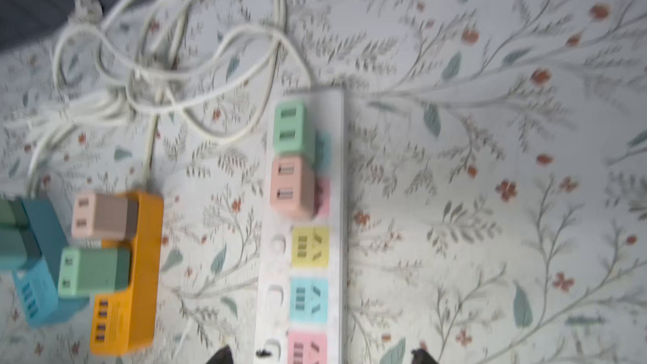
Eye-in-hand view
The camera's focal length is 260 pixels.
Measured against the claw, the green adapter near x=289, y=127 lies left.
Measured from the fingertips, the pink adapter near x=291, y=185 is twelve centimetres away.
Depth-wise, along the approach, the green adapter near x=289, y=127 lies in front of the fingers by fifteen centimetres.
